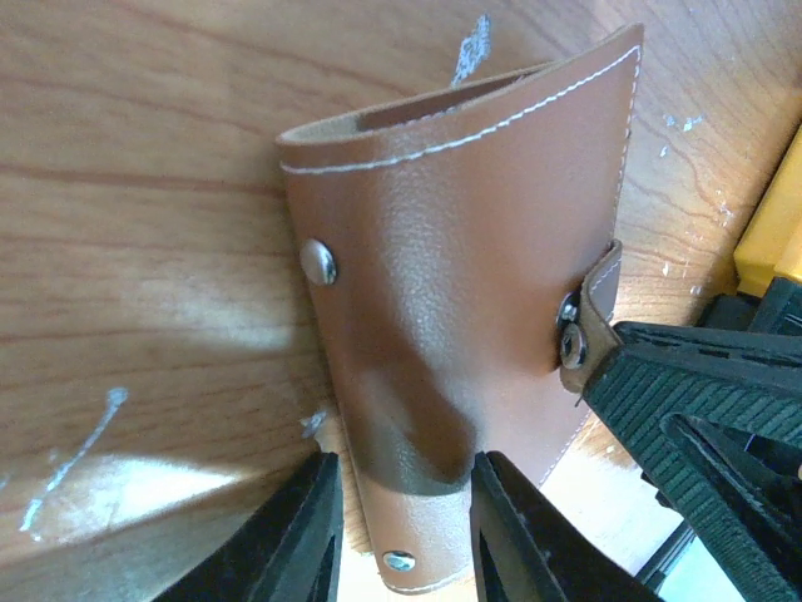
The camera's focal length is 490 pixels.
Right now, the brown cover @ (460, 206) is 2.2in from the gripper tips.
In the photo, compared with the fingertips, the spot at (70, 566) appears lower.
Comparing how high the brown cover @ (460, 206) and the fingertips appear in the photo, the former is higher.
